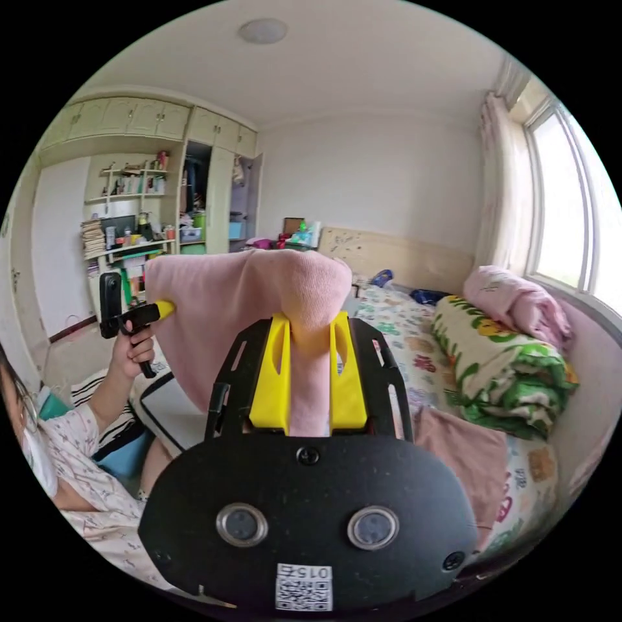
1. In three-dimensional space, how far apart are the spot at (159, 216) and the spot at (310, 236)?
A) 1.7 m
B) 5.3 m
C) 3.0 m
C)
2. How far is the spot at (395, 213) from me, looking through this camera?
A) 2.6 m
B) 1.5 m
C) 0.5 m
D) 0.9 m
A)
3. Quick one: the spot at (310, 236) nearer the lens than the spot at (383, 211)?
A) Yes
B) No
B)
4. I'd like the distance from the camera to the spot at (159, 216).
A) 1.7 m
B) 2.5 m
B)
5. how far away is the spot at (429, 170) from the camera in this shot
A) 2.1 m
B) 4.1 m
A)
